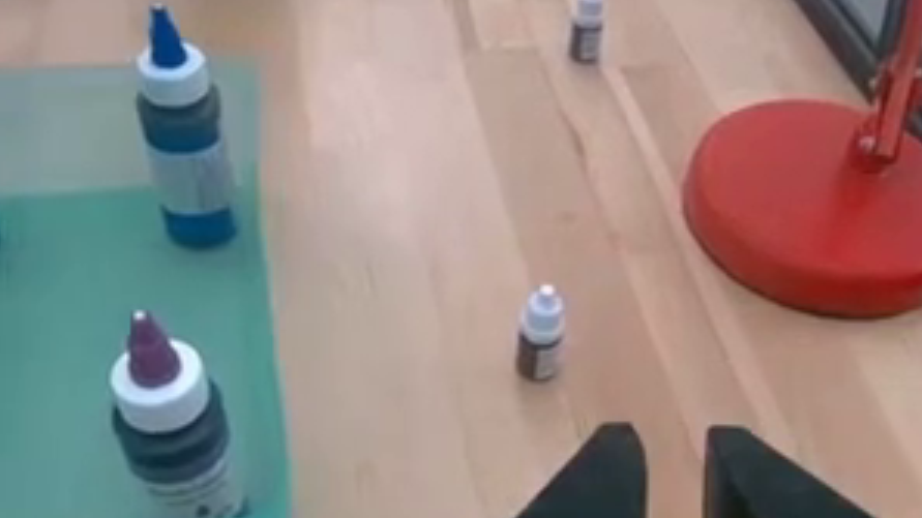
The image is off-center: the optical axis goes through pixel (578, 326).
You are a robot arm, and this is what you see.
Determine the vector, in m, from the camera's origin to the bigger blue bottle, with components along x right, y down, z forward.
(-0.166, -0.063, 0.449)
